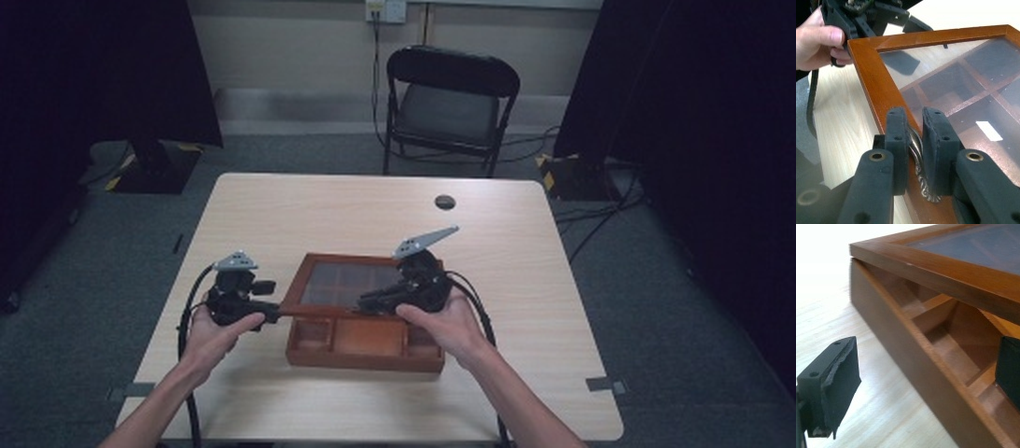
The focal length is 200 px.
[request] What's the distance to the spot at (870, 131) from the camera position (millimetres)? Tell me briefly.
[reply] Around 299 millimetres.
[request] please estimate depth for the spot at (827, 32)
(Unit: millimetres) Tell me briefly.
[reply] 217 millimetres, roughly.
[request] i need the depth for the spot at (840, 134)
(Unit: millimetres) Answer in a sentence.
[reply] It's about 315 millimetres away.
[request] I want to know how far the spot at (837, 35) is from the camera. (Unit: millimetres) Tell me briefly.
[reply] Estimated at 214 millimetres.
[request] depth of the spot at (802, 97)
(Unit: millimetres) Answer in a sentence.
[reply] I'd say 1737 millimetres.
